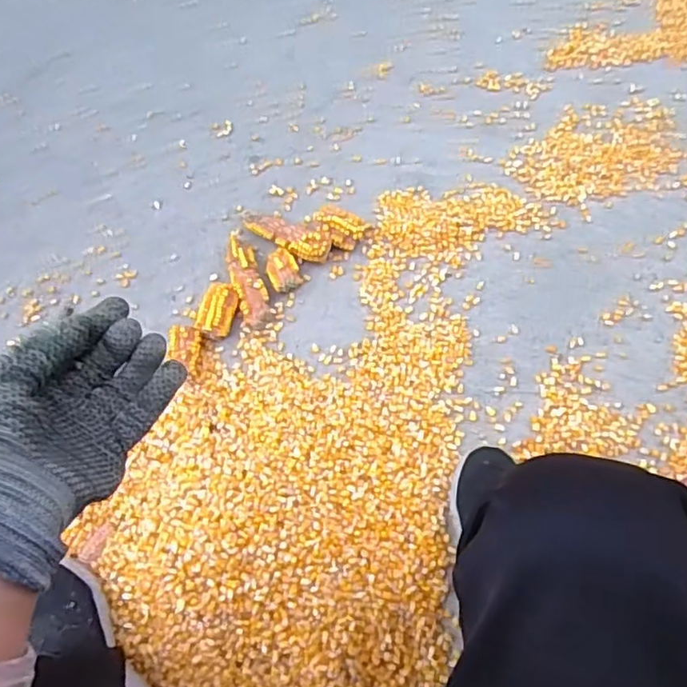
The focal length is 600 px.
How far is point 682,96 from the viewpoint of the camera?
965 mm

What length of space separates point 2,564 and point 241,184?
30.14 inches

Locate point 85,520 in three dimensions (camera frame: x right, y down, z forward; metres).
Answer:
(-0.308, 0.211, 0.712)

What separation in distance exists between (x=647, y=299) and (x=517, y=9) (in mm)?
594

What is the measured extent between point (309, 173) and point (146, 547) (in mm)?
585

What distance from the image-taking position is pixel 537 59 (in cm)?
101.4

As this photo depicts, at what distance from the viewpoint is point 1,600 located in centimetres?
25.8

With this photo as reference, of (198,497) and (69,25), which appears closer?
(198,497)

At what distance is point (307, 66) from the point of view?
102.1 centimetres

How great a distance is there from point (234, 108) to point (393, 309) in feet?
1.51

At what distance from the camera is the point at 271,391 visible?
0.78m

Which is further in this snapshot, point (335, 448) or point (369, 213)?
point (369, 213)

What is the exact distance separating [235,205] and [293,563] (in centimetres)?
53.6

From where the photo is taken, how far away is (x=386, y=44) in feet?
3.42

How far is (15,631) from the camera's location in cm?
26.5

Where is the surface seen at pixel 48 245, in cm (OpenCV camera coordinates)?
(-45.0, -15.0, 91.1)

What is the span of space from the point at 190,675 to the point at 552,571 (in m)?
0.51

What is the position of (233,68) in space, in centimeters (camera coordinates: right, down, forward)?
(-19.0, -47.5, 103.2)

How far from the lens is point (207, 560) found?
2.155 ft

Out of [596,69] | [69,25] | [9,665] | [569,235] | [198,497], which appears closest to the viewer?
[9,665]

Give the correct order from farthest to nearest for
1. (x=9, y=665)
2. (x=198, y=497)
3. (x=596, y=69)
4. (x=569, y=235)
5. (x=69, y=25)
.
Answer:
(x=69, y=25), (x=596, y=69), (x=569, y=235), (x=198, y=497), (x=9, y=665)

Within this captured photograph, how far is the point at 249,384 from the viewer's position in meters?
0.80

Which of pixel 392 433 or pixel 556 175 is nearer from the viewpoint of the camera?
pixel 392 433
